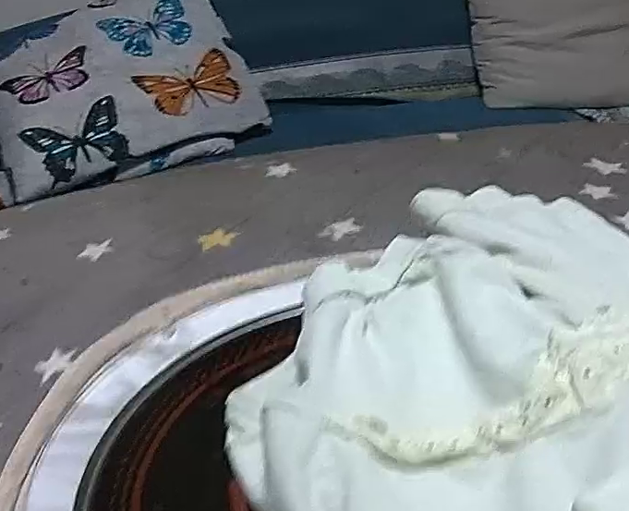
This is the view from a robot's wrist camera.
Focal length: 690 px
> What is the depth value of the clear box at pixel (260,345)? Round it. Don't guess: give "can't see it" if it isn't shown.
can't see it
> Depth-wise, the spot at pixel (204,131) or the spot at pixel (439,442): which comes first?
The spot at pixel (439,442).
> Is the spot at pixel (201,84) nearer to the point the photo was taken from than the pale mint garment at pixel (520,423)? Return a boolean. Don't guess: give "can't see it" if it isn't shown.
False
